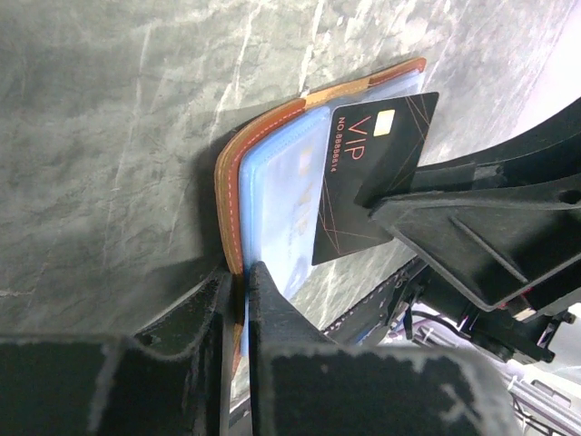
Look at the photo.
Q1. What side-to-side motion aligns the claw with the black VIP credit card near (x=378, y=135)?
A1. Right 5.6 centimeters

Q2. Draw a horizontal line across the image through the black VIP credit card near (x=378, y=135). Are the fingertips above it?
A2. No

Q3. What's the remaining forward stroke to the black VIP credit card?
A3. 5.4 centimeters

